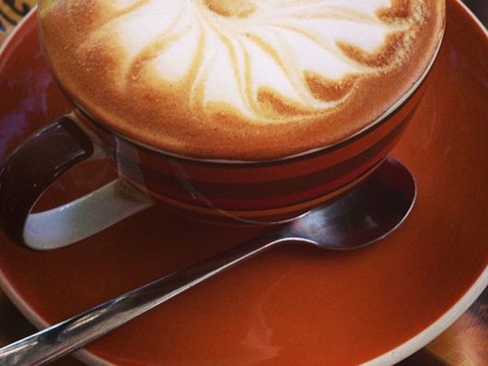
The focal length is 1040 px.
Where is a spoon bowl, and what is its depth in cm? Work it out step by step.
Pixel: (360, 211)
Endpoints: (295, 240), (415, 183)
Apparent size = √((415 − 295)² + (240 − 183)²) = 133 px
Actual size ≈ 3.8 cm
Depth = focal length × actual size ÷ apparent size = 1040 × 3.8 ÷ 133 = 29.7 cm
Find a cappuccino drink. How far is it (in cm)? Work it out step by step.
Pixel: (240, 14)
Endpoints: (39, 19), (442, 5)
Apparent size = √((442 − 39)² + (19 − 5)²) = 403 px
Actual size ≈ 10.8 cm
Depth = focal length × actual size ÷ apparent size = 1040 × 10.8 ÷ 403 = 27.9 cm
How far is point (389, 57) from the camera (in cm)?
27.1
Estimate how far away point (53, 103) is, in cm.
32.4
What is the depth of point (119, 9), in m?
0.280
